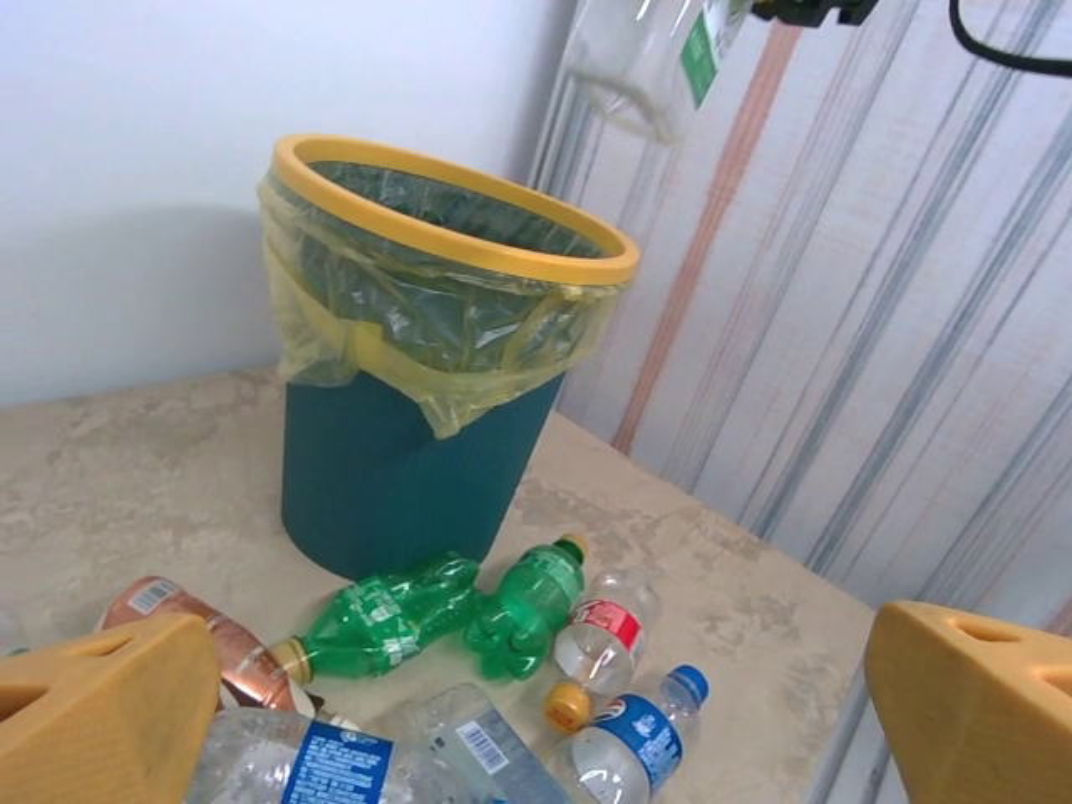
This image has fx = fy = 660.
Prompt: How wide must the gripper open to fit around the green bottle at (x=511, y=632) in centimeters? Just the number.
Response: 5.7

